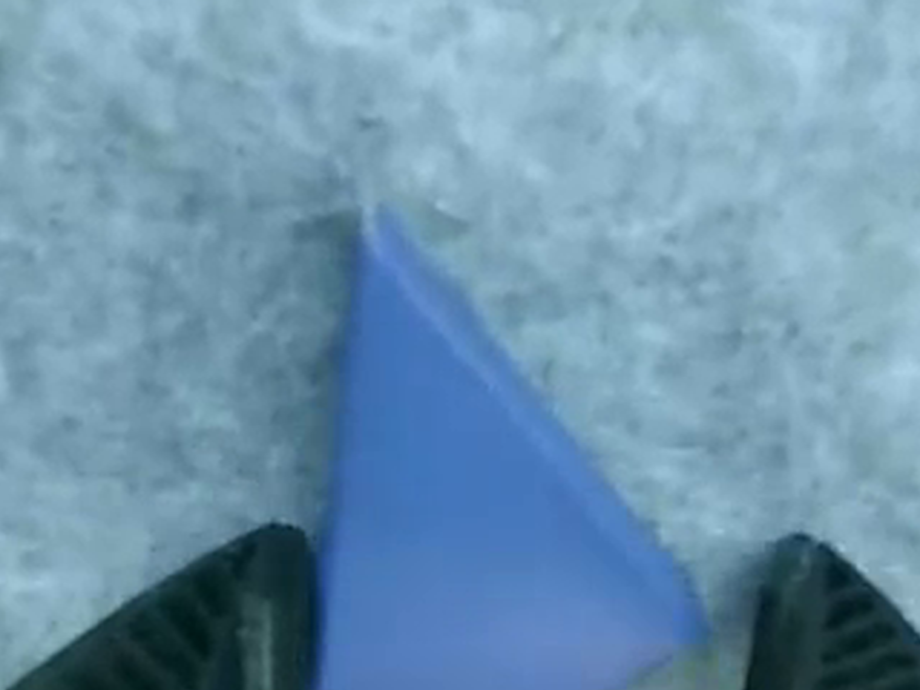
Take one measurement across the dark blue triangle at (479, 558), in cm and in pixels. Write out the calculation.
Real size ≈ 3.0 cm
Edge pixels: (324, 540), (684, 582)
Size in pixels = √((684 − 324)² + (582 − 540)²) = 362 px
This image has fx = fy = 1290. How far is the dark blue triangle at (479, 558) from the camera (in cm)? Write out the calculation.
Distance from the camera = focal length × real size ÷ size in pixels = 1290 × 3.0 ÷ 362 = 10.7 cm
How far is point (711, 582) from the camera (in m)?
0.12
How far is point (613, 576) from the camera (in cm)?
10.4
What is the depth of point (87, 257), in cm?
10.8
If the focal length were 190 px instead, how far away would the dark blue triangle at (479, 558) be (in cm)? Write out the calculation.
Distance from the camera = focal length × real size ÷ size in pixels = 190 × 3.0 ÷ 362 = 1.6 cm
